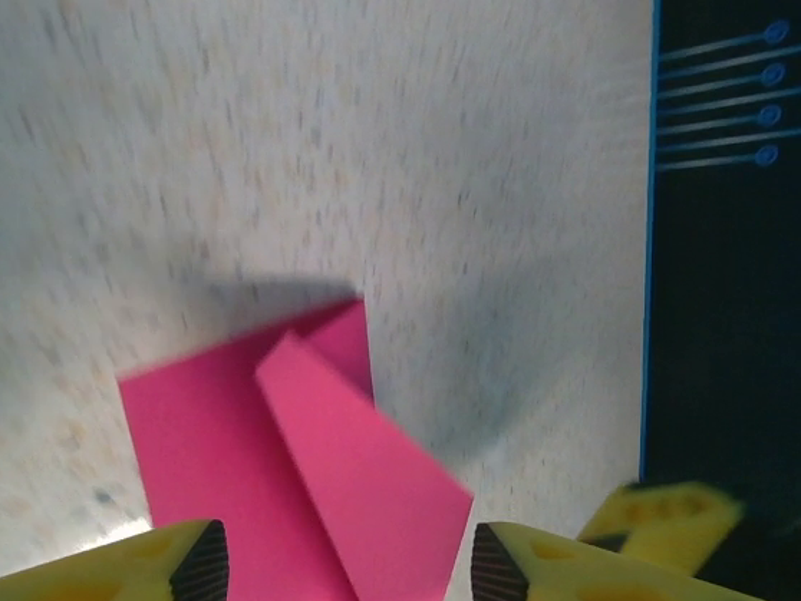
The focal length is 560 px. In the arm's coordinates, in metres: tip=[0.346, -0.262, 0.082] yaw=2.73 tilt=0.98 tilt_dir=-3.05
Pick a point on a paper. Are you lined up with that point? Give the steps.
Paper: pixel (260, 433)
Going straight down, the gripper lands at: (123, 471)
Offset right in the image ~ 0.045 m
Offset up in the image ~ 0.002 m
Image right, in the arm's axes = (cos(yaw), sin(yaw)) = (cos(2.73), sin(2.73)) = (-0.916, 0.400)
Image up, in the arm's axes = (-sin(yaw), cos(yaw)) = (-0.400, -0.916)
Move = offset right * image right + offset up * image up = 0.045 * (-0.916, 0.400) + 0.002 * (-0.400, -0.916) = (-0.042, 0.016) m
Target = tip + move = (0.346, -0.262) + (-0.042, 0.016) = (0.304, -0.246) m
Length of the move = sqrt((-0.042)**2 + 0.016**2) = 0.045 m
Lined up (within 0.02 m)? 0.045 >= 0.02, so no
